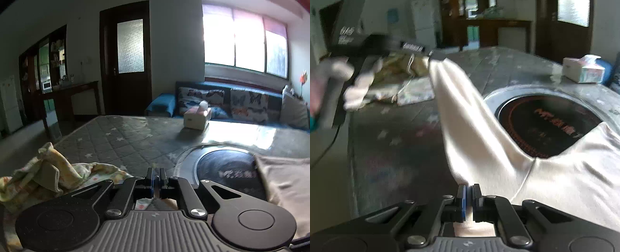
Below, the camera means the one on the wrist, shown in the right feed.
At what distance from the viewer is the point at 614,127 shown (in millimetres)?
263

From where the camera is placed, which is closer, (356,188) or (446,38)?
(356,188)

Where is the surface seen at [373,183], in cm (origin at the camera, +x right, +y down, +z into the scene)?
(-12.4, 7.5, 20.6)

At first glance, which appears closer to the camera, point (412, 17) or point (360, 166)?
point (360, 166)

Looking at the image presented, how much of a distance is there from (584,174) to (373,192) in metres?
0.28

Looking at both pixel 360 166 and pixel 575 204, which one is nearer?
pixel 575 204

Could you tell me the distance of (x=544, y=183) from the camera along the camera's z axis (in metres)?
0.18

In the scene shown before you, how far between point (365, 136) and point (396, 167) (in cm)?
12.0

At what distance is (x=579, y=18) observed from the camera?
1662mm

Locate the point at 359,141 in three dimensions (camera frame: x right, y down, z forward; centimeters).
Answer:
(-19.6, 2.3, 28.4)

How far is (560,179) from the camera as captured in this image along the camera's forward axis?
18.2 centimetres

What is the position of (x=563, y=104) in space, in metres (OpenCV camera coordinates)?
(0.214, -0.052, 0.338)

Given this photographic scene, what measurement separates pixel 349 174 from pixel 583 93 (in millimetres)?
534

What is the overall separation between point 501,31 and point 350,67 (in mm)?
2989

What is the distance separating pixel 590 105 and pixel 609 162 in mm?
193

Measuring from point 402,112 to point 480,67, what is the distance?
11.91 inches

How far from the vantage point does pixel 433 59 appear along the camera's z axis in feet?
0.73

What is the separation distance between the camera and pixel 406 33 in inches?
151.85

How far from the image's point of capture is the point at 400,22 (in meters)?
3.67

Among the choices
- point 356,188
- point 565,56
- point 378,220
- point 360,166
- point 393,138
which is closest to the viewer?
point 378,220

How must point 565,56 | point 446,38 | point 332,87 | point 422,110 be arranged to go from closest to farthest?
point 332,87, point 422,110, point 565,56, point 446,38

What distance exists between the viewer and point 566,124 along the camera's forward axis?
0.28 metres

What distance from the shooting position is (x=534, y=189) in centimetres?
17.2
